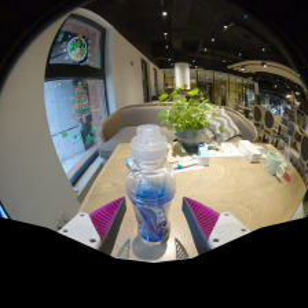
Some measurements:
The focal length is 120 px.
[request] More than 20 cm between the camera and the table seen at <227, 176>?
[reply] Yes
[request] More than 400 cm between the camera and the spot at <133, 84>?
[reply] No
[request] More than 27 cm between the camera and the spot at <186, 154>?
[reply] Yes
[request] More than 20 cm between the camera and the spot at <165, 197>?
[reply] No
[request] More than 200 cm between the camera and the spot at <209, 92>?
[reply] Yes
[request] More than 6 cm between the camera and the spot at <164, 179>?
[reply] Yes
